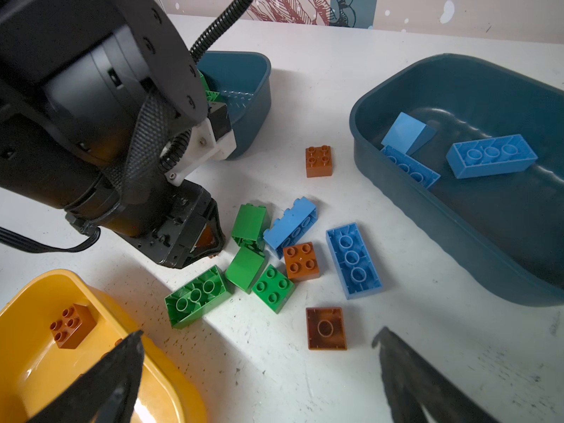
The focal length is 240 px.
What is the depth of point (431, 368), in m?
0.072
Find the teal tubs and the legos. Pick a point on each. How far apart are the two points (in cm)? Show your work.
Teal tubs: at (510, 238), depth: about 22.6 cm
Legos: at (353, 260), depth: about 24.0 cm
Gap across the image: about 14.6 cm
Depth gap = 24.0 - 22.6 = 1.4 cm
Straight-line distance = sqrt(gap across the image^2 + depth gap^2) = sqrt(14.6^2 + 1.4^2) = 14.7 cm
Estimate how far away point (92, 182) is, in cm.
14.1
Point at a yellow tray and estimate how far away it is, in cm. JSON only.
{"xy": [16, 366], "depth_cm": 26.1}
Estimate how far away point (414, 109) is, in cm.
31.3
